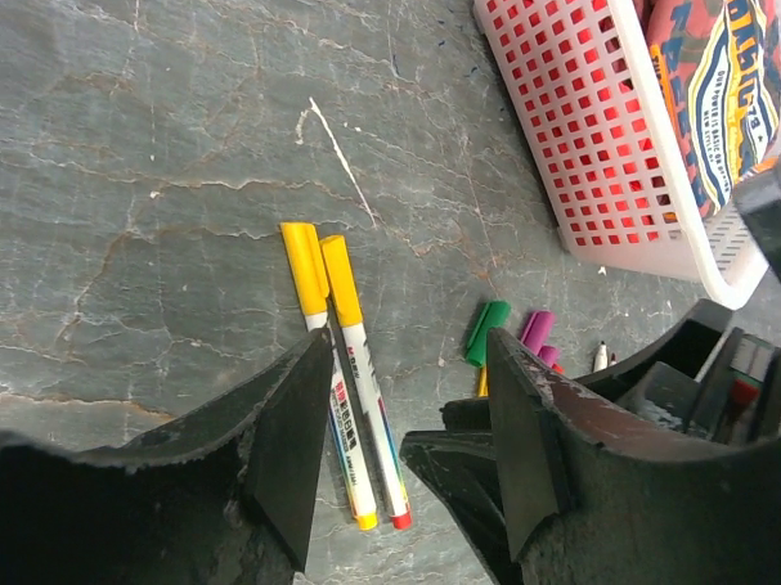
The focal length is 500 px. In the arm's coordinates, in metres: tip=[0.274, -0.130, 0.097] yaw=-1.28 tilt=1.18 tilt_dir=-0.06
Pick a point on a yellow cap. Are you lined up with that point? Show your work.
Yellow cap: at (335, 251)
Spot straight below the gripper: (279, 348)
Error right in the image ~ 0.018 m
Error up in the image ~ 0.043 m
Image right, in the arm's axes = (cos(yaw), sin(yaw)) = (cos(-1.28), sin(-1.28)) = (0.287, -0.958)
Image up, in the arm's axes = (-sin(yaw), cos(yaw)) = (0.958, 0.287)
Move = error right * image right + error up * image up = 0.018 * (0.287, -0.958) + 0.043 * (0.958, 0.287) = (0.046, -0.005) m
Goal = tip + move = (0.274, -0.130) + (0.046, -0.005) = (0.320, -0.135) m
Distance to move = sqrt(0.046**2 + (-0.005)**2) = 0.046 m
Lined up (within 0.02 m)? 0.046 >= 0.02, so no
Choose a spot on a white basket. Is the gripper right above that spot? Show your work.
White basket: at (560, 26)
Spot straight below the gripper: (279, 348)
Error right in the image ~ 0.116 m
Error up in the image ~ 0.168 m
Image right, in the arm's axes = (cos(yaw), sin(yaw)) = (cos(-1.28), sin(-1.28)) = (0.287, -0.958)
Image up, in the arm's axes = (-sin(yaw), cos(yaw)) = (0.958, 0.287)
Move = error right * image right + error up * image up = 0.116 * (0.287, -0.958) + 0.168 * (0.958, 0.287) = (0.194, -0.063) m
Goal = tip + move = (0.274, -0.130) + (0.194, -0.063) = (0.468, -0.193) m
Distance to move = sqrt(0.194**2 + (-0.063)**2) = 0.204 m
Lined up (within 0.02 m)? 0.204 >= 0.02, so no
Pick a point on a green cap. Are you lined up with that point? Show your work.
Green cap: at (494, 314)
Spot straight below the gripper: (279, 348)
Error right in the image ~ 0.124 m
Error up in the image ~ 0.021 m
Image right, in the arm's axes = (cos(yaw), sin(yaw)) = (cos(-1.28), sin(-1.28)) = (0.287, -0.958)
Image up, in the arm's axes = (-sin(yaw), cos(yaw)) = (0.958, 0.287)
Move = error right * image right + error up * image up = 0.124 * (0.287, -0.958) + 0.021 * (0.958, 0.287) = (0.056, -0.113) m
Goal = tip + move = (0.274, -0.130) + (0.056, -0.113) = (0.330, -0.243) m
Distance to move = sqrt(0.056**2 + (-0.113)**2) = 0.126 m
Lined up (within 0.02 m)? 0.126 >= 0.02, so no
